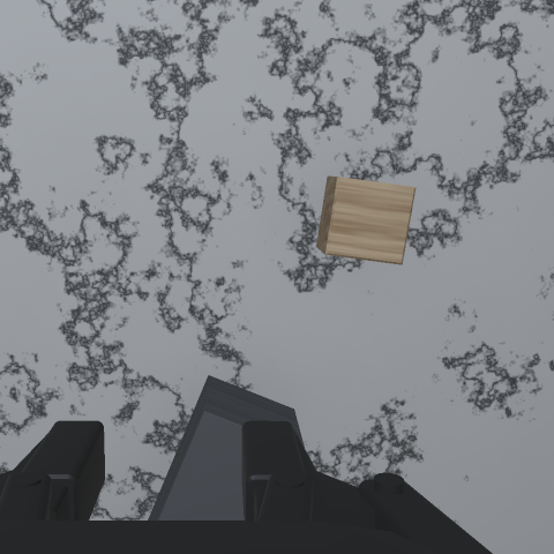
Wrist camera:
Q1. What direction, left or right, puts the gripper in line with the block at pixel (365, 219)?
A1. right

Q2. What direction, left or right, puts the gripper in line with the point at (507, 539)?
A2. right

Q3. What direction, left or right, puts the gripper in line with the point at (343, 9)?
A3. right

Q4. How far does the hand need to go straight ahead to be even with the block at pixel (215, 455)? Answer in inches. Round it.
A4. 7 inches

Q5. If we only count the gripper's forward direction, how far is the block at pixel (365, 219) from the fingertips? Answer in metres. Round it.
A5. 0.19 metres

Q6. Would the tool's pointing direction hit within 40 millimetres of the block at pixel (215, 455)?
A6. nope

